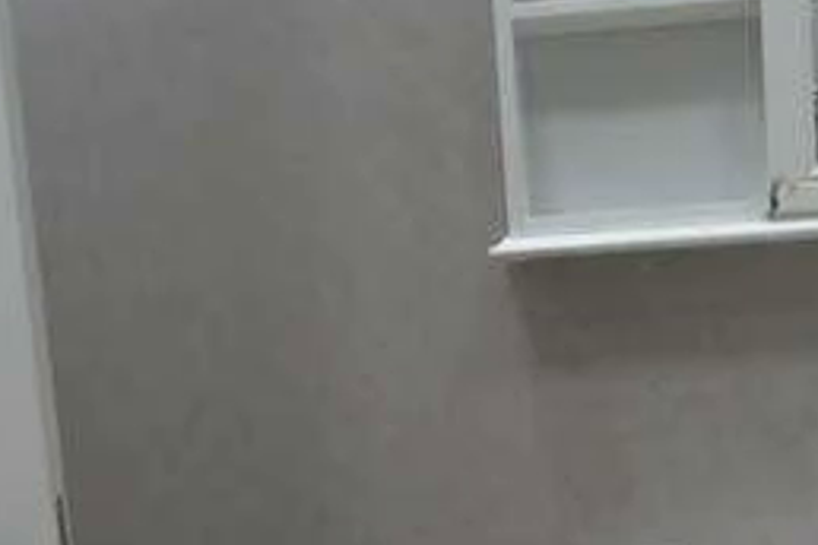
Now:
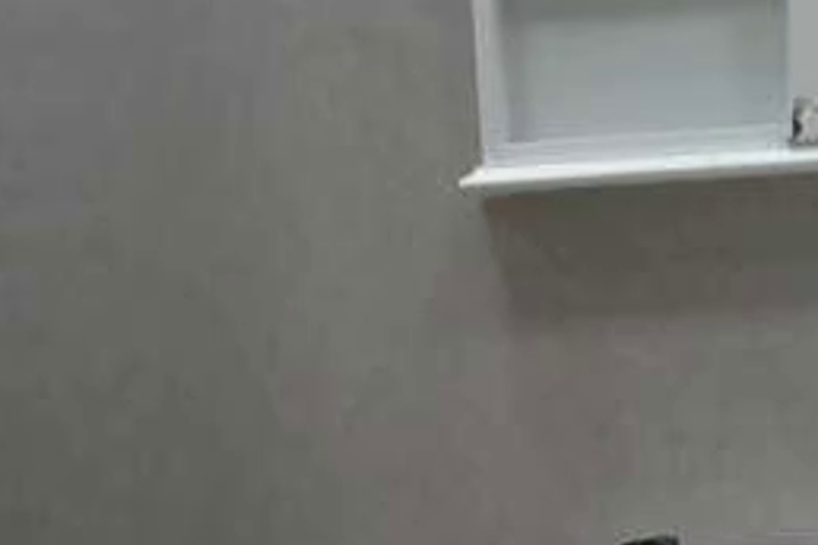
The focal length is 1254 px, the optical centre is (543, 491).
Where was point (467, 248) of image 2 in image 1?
[495, 304]
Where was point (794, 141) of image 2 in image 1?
[772, 214]
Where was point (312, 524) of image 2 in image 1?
[361, 542]
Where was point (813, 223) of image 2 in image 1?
[790, 281]
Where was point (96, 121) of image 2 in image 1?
[176, 198]
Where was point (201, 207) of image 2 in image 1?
[266, 270]
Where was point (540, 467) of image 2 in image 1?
[558, 491]
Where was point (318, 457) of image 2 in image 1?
[366, 484]
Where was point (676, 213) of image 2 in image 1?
[674, 273]
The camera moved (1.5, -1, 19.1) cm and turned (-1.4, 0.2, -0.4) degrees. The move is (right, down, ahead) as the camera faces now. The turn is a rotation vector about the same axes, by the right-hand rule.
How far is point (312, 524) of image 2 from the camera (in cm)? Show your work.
Match in image 1: (361, 542)
Lens distortion: small
Corrected for the turn = (361, 542) rotated by (1.4, -0.2, 0.4) degrees = (356, 510)
Parallax in x = 356 - 312 = 44 px
Pixels from centre = 356 - 543 = -187 px
Depth = (focal length * move right - pixels from centre * move ahead) / parallax = (1254 * 1.5 - (-187) * 19.1) / 44 = (1881 - (-3571.7)) / 44 = 5452.7 / 44 = 123.9 cm
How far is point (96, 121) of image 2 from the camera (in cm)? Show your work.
Match in image 1: (176, 198)
Lens distortion: small
Corrected for the turn = (176, 198) rotated by (1.4, -0.2, 0.4) degrees = (171, 163)
Parallax in x = 171 - 96 = 75 px
Pixels from centre = 171 - 543 = -372 px
Depth = (focal length * move right - pixels from centre * move ahead) / parallax = (1254 * 1.5 - (-372) * 19.1) / 75 = (1881 - (-7105.2)) / 75 = 8986.2 / 75 = 119.8 cm
